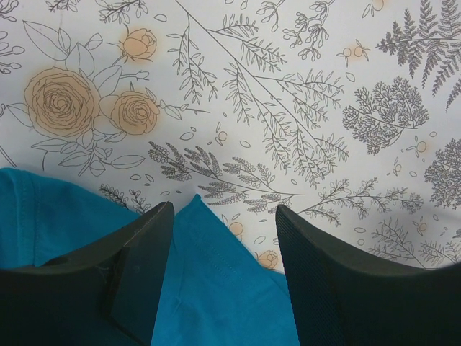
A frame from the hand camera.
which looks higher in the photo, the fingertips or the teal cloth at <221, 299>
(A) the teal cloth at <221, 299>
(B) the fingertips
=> B
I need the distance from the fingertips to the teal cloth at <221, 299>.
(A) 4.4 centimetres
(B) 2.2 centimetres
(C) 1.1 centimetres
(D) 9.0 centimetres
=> D
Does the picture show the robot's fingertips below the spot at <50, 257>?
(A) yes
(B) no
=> B
